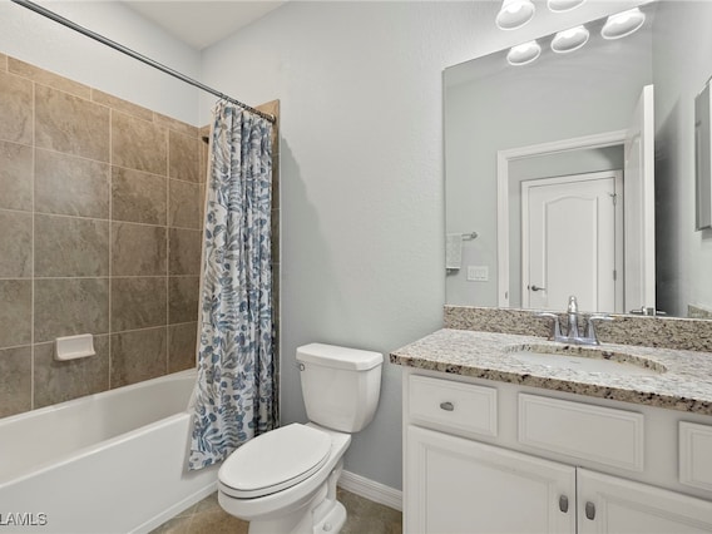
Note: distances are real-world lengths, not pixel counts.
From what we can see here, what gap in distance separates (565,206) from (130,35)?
8.53 feet

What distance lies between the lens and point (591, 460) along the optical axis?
33.2 inches

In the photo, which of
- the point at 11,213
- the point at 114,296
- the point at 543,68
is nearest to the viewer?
the point at 543,68

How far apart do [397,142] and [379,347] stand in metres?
1.01

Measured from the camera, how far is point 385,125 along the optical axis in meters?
1.71

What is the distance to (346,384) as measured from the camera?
1.60m

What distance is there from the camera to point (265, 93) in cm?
216

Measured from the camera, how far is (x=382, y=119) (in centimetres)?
172

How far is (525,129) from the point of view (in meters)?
1.40

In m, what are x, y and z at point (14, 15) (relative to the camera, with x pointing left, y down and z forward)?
(1.64, -1.21, 1.70)

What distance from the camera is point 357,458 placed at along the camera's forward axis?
1812 millimetres

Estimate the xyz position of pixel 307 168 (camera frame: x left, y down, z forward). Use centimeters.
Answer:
(27, -56, 198)

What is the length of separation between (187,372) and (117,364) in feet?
1.34

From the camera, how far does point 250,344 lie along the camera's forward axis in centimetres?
187

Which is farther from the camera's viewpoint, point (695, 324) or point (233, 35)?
point (233, 35)

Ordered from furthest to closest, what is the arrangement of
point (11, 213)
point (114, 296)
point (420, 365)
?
point (114, 296) → point (11, 213) → point (420, 365)

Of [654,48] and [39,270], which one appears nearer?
[654,48]

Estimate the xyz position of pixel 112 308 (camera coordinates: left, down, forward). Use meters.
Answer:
(1.41, 0.24, 2.04)

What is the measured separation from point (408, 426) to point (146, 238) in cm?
197

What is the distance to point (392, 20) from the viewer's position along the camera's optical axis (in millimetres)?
1675

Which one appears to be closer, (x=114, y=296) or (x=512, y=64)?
(x=512, y=64)

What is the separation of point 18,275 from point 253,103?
1538mm

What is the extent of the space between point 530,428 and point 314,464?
801 millimetres
